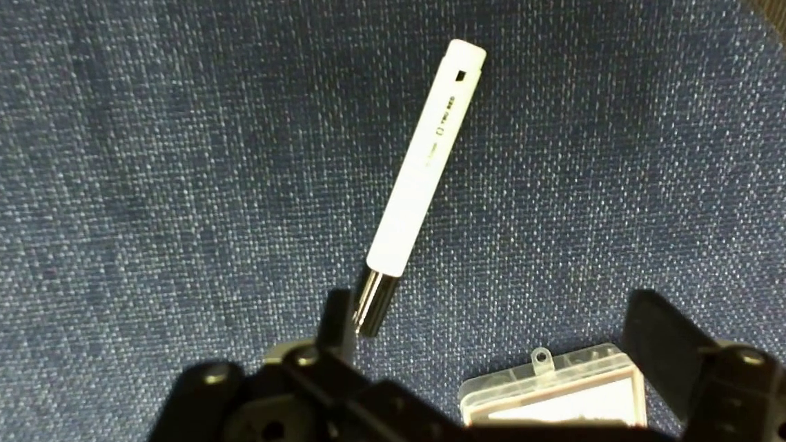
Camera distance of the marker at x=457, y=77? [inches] The distance from the camera to the marker at x=457, y=77 is 8.5 inches.
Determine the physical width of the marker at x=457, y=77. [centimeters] For the marker at x=457, y=77, the width is 1.8 centimeters.
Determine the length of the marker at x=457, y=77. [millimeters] At full length, the marker at x=457, y=77 measures close to 141 millimeters.
